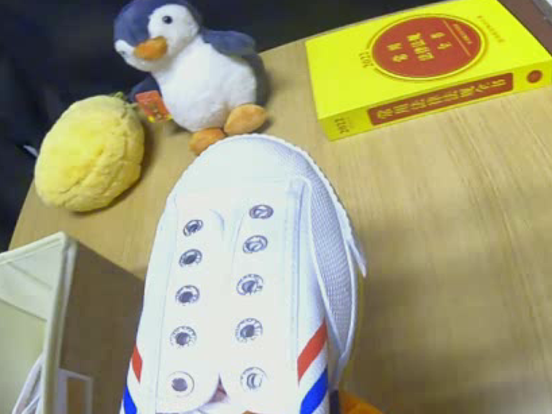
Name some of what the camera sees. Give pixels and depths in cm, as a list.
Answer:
- yellow book [424,66]: 43.2 cm
- plush penguin [188,70]: 47.8 cm
- yellow sponge-like ball [91,151]: 50.0 cm
- cream fabric storage box [6,374]: 35.9 cm
- white canvas shoe [249,293]: 14.3 cm

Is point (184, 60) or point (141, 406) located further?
point (184, 60)

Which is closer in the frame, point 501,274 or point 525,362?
point 525,362

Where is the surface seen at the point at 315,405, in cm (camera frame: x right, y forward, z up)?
(1.1, 11.8, -6.7)

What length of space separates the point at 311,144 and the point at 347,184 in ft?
0.264

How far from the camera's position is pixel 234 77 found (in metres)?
0.493

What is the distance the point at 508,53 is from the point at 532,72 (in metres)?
0.036

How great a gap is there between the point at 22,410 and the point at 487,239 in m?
0.481

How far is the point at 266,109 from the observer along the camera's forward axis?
0.556 meters

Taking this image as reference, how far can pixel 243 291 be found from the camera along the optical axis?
14.4 cm

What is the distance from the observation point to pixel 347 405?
0.406 feet

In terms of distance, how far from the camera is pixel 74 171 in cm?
50.3

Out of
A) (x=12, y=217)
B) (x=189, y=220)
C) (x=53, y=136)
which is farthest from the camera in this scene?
(x=12, y=217)

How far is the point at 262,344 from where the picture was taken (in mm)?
132

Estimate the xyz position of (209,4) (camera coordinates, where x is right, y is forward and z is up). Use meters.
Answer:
(-0.115, 0.661, 0.384)

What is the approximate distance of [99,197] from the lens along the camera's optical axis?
539 millimetres

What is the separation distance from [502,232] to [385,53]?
0.900 feet

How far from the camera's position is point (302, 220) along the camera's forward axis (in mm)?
157
